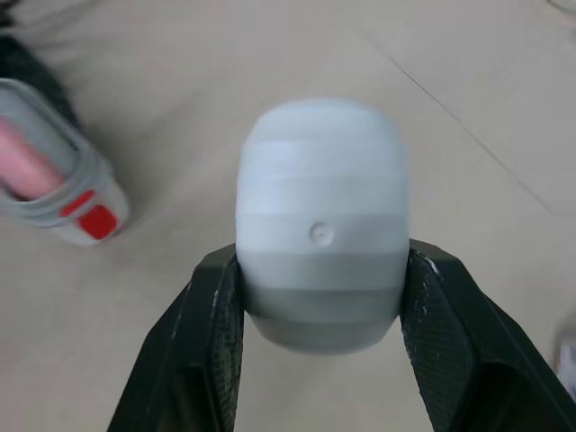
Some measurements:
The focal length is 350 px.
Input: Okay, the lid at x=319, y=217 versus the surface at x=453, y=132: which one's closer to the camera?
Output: It looks like the lid at x=319, y=217 is nearer.
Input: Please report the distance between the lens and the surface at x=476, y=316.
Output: I'd estimate 6.3cm.
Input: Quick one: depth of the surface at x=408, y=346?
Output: Its depth is about 8.7cm.
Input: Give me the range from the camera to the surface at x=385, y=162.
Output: Roughly 8.3cm from the viewpoint.
